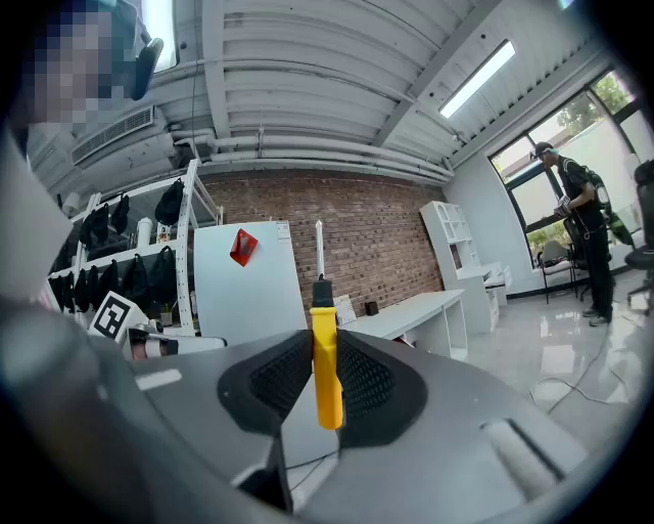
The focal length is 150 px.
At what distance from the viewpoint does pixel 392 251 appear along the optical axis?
1838 millimetres

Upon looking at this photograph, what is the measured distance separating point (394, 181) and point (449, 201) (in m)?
1.49

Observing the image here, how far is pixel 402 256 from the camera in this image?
187.0 centimetres

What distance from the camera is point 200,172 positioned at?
1.31 metres

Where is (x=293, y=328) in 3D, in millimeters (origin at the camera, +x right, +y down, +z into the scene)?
(-172, 357, 719)

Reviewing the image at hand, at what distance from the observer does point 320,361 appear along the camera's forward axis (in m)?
0.10

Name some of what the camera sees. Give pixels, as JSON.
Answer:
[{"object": "screwdriver", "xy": [327, 395]}]

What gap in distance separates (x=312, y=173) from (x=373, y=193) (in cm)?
86.7

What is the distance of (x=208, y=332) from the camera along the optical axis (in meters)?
0.58

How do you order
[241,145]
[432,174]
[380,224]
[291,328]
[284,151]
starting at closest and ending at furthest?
[291,328]
[241,145]
[284,151]
[380,224]
[432,174]

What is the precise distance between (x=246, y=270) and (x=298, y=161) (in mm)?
1390

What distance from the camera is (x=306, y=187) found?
1.69m

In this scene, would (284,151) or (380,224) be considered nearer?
(284,151)

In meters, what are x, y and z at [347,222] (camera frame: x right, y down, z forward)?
(0.225, -0.388, 1.735)

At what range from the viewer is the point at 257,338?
0.65m

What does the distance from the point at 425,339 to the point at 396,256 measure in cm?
101.0

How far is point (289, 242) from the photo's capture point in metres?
0.83
